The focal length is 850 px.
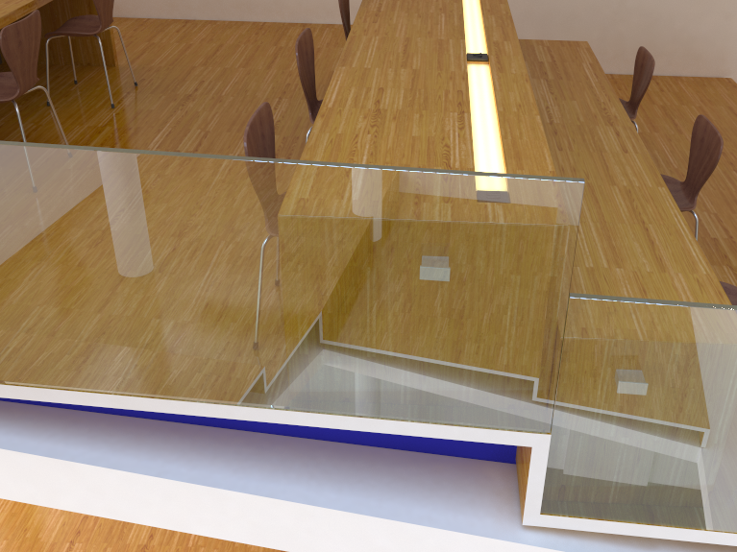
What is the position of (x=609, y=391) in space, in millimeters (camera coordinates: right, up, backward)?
(655, -313, -2280)

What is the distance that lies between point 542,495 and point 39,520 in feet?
14.7

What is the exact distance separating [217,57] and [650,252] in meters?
3.82

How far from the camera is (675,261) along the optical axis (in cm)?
266

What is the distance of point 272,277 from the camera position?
89.4 inches

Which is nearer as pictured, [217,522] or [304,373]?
[304,373]

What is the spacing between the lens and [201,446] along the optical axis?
2.76 meters

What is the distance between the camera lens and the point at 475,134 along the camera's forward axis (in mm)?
2813

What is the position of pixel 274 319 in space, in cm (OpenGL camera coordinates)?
(-26, -12, -234)

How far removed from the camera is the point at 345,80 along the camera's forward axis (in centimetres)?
326

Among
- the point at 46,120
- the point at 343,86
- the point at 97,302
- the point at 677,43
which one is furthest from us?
the point at 677,43

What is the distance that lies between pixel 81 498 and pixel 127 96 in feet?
9.48

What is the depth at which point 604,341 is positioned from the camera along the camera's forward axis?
2205 mm

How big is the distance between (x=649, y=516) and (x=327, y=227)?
1.30 m

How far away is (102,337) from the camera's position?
8.07ft

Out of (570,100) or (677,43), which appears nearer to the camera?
(570,100)

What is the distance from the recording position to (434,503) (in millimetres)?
2640

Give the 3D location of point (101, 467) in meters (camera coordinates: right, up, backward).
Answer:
(-0.82, -0.59, -2.64)

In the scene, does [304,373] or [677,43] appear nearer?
[304,373]

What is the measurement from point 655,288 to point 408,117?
1.00 m

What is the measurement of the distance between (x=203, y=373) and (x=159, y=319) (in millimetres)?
205

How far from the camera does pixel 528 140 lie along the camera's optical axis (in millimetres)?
2707

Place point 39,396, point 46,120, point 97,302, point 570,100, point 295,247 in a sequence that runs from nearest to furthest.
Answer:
point 295,247, point 97,302, point 39,396, point 570,100, point 46,120
